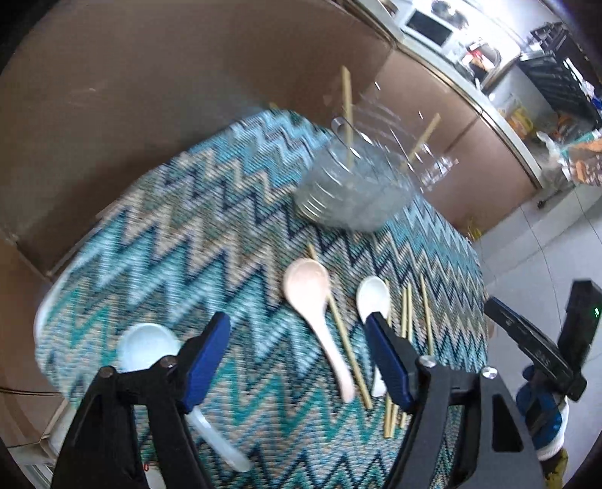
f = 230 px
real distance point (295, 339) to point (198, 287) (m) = 0.10
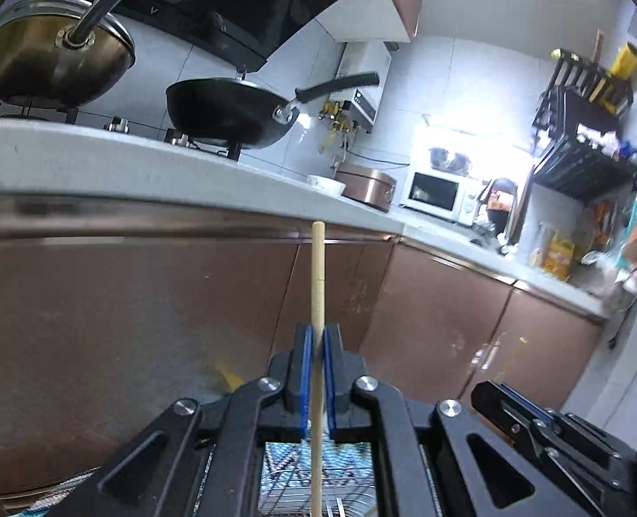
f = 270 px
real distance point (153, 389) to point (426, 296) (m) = 0.85
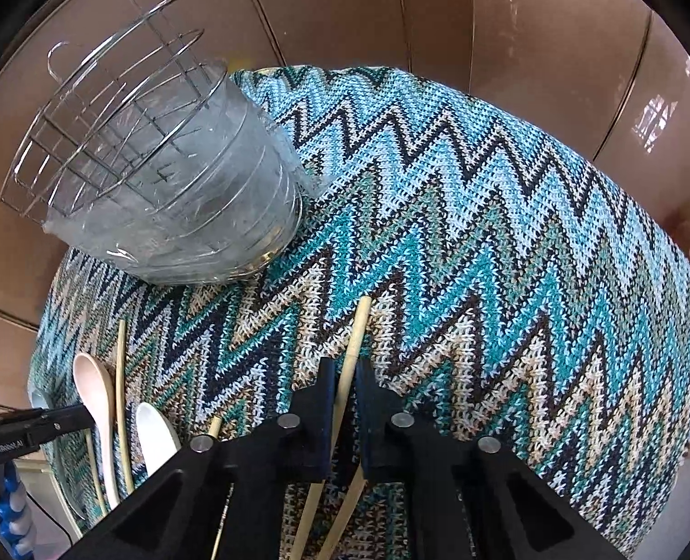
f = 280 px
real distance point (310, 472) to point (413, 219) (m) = 0.14
